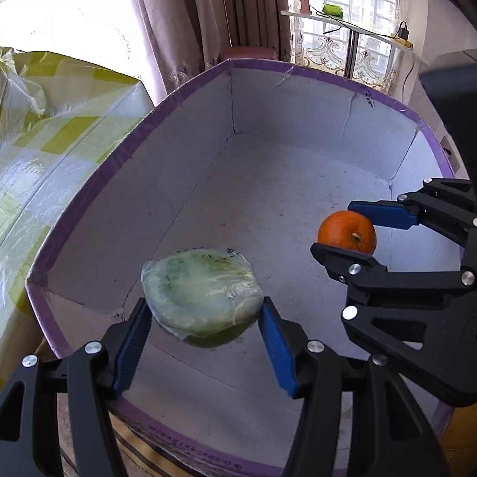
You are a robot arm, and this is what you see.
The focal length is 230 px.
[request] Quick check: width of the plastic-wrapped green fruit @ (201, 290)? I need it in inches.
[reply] 2.2 inches
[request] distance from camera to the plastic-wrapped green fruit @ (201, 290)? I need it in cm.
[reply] 11.0 centimetres
